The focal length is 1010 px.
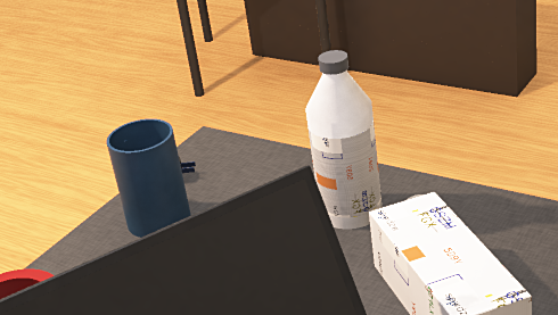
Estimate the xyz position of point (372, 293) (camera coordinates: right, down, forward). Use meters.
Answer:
(0.092, 0.134, 0.992)

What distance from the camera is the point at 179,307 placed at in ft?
2.616

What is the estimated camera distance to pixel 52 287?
2.493ft

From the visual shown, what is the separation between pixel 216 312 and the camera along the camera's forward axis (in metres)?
0.809

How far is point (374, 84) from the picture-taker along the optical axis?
2.833 metres

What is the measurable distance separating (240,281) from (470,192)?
391mm

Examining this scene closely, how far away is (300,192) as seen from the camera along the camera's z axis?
2.769 ft

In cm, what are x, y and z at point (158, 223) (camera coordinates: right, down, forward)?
(-13.2, 7.3, 111.6)

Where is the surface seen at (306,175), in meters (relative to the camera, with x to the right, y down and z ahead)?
(0.023, 0.015, 0.848)

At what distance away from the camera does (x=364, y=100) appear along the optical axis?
103.7 cm

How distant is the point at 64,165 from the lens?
105.19 inches

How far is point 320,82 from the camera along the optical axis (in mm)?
1034

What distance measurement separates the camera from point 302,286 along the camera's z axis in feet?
2.756
